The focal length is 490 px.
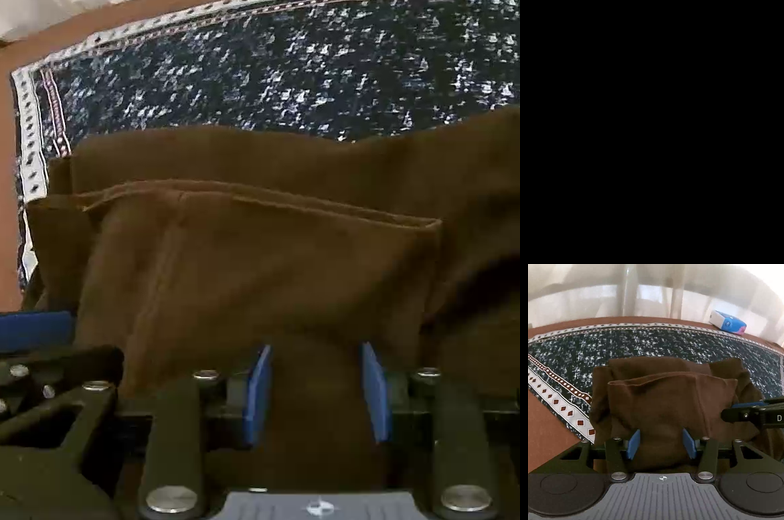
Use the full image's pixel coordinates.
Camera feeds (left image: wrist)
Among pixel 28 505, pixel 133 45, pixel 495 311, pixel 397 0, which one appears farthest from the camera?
pixel 133 45

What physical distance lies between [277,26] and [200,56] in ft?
0.22

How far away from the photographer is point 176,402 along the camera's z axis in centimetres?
8.6

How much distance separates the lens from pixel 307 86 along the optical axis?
0.971 feet

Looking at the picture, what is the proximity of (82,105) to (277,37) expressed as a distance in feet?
0.63

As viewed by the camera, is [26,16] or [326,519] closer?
[326,519]

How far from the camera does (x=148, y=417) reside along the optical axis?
8.2 centimetres

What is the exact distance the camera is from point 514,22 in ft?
0.84

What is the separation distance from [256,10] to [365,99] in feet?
0.62

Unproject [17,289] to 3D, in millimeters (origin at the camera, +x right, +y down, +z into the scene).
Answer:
(-164, 21, 305)

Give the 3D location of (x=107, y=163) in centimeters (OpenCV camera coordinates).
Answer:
(-7.9, -4.8, 24.1)

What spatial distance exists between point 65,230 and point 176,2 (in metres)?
0.39

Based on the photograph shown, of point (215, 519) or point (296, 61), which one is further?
point (296, 61)

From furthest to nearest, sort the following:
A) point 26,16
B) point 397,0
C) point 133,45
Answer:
point 26,16 > point 133,45 > point 397,0

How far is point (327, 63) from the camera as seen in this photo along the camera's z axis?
11.91 inches

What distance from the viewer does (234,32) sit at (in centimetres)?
38.2

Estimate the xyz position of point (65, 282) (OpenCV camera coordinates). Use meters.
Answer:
(-0.094, 0.012, 0.226)

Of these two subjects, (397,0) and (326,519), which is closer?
(326,519)

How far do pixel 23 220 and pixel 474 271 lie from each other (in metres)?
0.32

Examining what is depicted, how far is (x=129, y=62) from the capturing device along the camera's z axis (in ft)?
1.41

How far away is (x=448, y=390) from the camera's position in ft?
0.28

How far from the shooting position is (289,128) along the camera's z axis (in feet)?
0.91

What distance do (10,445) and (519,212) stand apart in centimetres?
15.6
